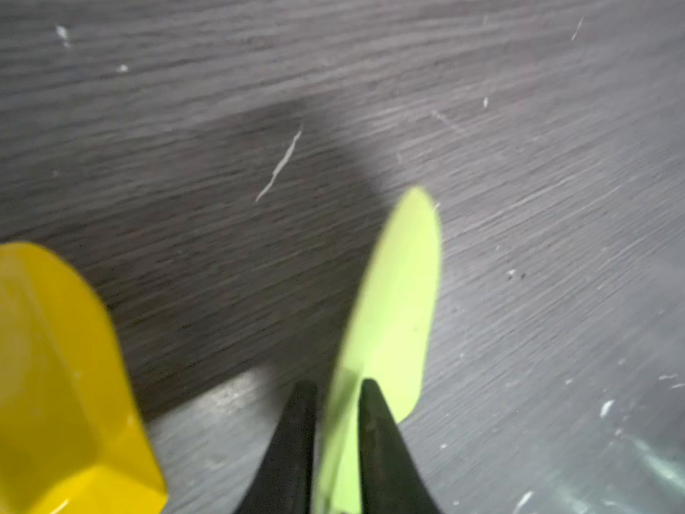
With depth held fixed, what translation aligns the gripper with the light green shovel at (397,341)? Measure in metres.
Right by 0.022 meters; up by 0.001 meters
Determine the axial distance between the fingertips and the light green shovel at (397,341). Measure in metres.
0.020 meters
